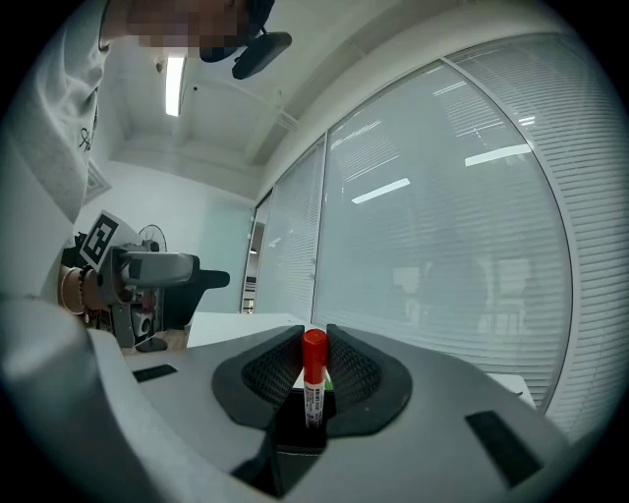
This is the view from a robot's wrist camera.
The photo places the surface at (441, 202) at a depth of 41 cm.
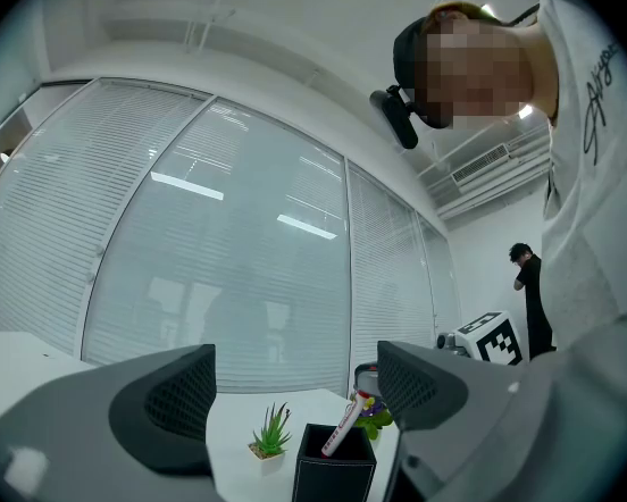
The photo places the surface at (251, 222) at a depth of 71 cm.
